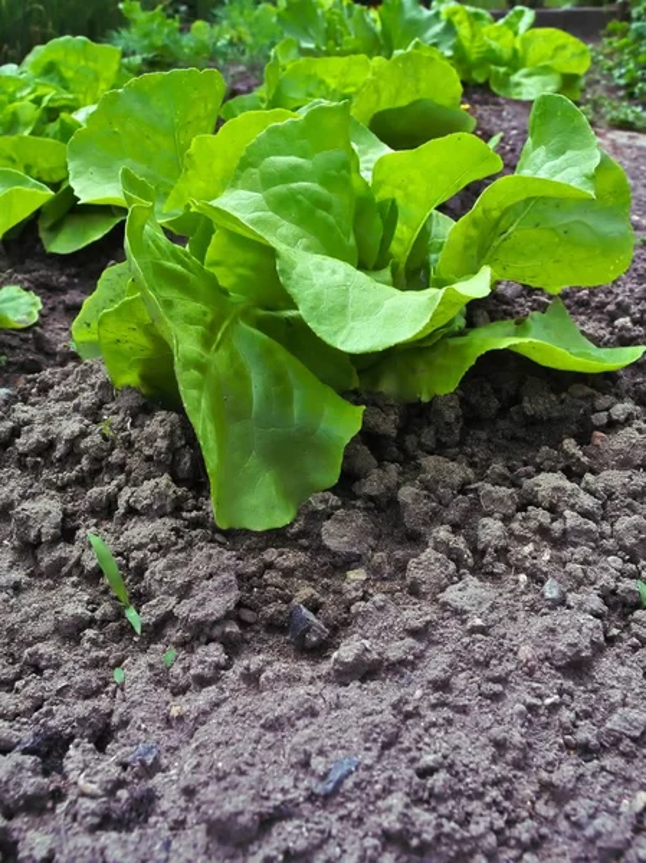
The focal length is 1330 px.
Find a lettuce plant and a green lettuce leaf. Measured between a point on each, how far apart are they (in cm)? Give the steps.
Lettuce plant: at (334, 275), depth ~ 50.9 cm
Green lettuce leaf: at (242, 391), depth ~ 53.2 cm
Difference across the image ~ 5.7 cm
Depth difference = 53.2 - 50.9 = 2.3 cm
Straight-line distance = sqrt(difference across the image**2 + depth difference**2) = sqrt(5.7**2 + 2.3**2) = 6.1 cm
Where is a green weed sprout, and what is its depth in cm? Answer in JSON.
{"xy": [115, 580], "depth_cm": 50.8}
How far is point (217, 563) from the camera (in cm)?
51.0
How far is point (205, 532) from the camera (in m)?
0.527
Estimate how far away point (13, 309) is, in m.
0.685
